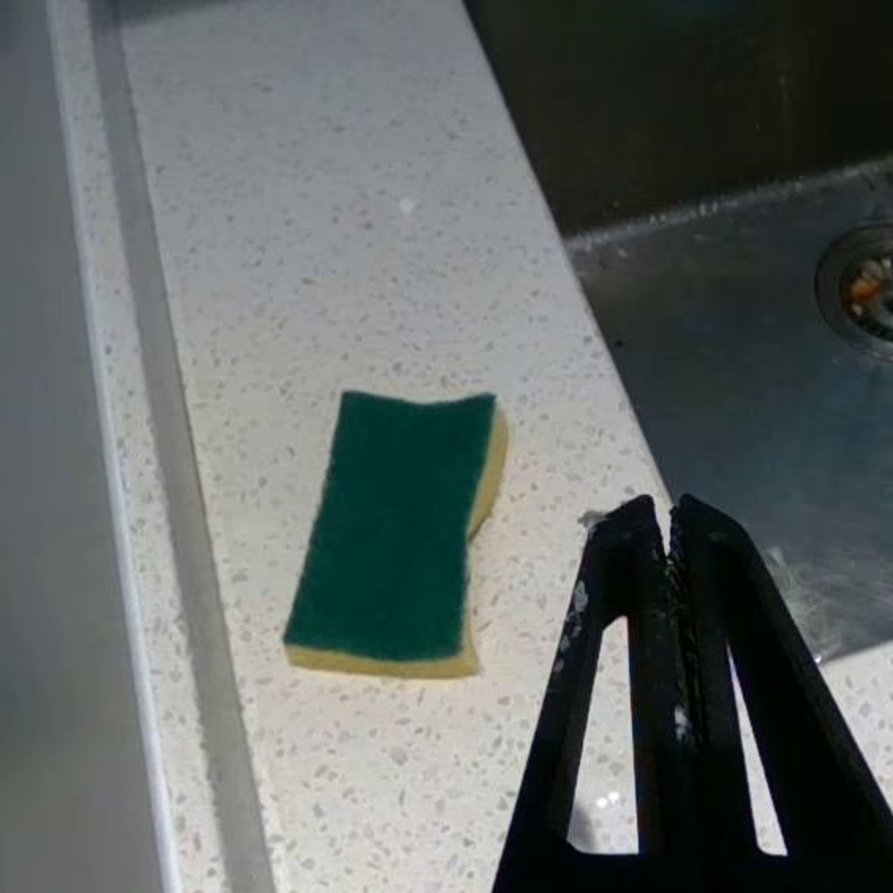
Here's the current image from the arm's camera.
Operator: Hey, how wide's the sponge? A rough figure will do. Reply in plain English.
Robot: I'd say 59 mm.
